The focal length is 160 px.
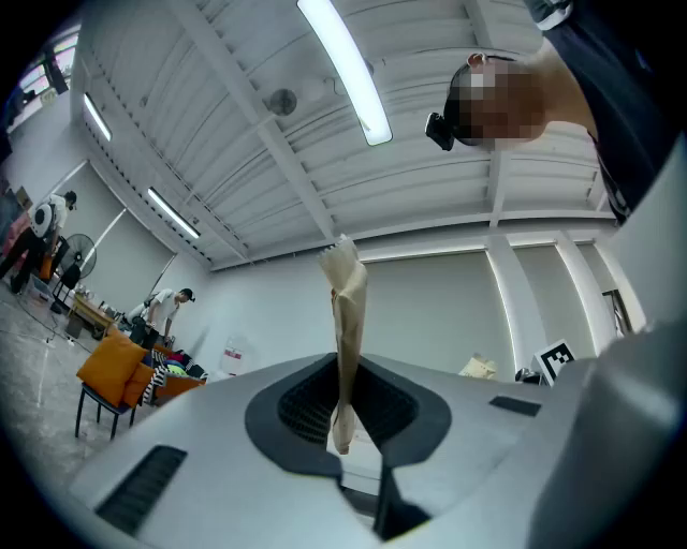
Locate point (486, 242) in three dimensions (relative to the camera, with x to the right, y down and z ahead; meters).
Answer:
(1.718, -0.383, 1.550)

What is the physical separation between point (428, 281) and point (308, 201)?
5.374 ft

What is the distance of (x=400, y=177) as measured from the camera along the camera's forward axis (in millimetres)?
1525

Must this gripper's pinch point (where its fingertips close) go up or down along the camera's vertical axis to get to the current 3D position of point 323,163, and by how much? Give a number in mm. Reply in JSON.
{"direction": "up", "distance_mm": 1252}

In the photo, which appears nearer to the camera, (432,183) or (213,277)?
(432,183)

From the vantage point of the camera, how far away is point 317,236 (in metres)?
2.337

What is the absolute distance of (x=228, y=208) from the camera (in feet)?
7.265

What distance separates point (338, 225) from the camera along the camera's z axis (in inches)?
87.82

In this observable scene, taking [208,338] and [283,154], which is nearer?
[283,154]

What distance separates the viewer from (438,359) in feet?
4.021

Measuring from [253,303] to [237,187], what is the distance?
1.747 m

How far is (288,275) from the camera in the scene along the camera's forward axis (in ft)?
7.928

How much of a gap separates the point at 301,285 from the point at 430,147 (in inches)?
85.86

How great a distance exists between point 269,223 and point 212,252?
8.171 feet

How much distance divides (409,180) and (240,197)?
7.438 feet

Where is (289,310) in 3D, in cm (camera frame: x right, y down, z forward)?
(-67.9, 45.2, 196.4)

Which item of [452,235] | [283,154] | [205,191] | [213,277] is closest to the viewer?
[283,154]

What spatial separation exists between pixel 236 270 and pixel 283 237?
1668 mm

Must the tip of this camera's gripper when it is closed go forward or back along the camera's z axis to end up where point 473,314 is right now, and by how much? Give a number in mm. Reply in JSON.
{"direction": "forward", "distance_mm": 1197}

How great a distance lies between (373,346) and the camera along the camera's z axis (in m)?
1.522

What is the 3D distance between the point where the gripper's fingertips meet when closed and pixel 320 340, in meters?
1.582

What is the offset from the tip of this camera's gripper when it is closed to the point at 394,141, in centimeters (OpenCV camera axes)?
(47.3, -131.0, 111.7)

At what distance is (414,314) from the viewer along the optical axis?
155.8 centimetres

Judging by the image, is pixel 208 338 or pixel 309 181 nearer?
pixel 309 181

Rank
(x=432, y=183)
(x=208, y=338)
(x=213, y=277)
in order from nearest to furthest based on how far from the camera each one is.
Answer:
(x=432, y=183), (x=208, y=338), (x=213, y=277)

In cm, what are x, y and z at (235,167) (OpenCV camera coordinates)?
(-136.4, -136.3, 161.5)

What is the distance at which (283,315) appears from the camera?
194.8 cm
